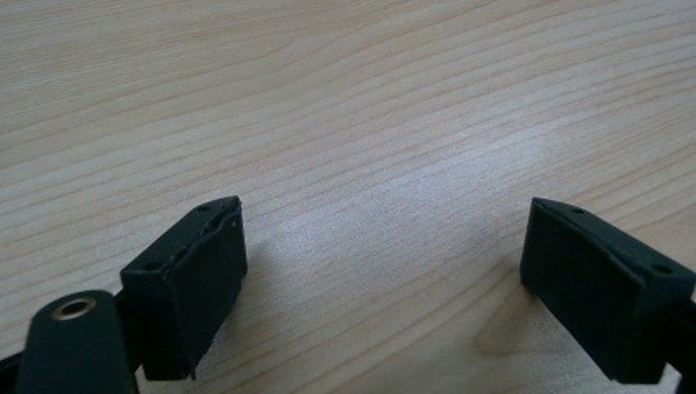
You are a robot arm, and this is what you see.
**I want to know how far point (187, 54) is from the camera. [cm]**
14.4

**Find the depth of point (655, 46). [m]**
0.146

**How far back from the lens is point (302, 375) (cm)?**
8.9

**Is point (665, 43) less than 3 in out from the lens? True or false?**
false

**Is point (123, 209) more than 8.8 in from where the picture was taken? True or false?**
false

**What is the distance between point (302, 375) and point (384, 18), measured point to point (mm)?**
141

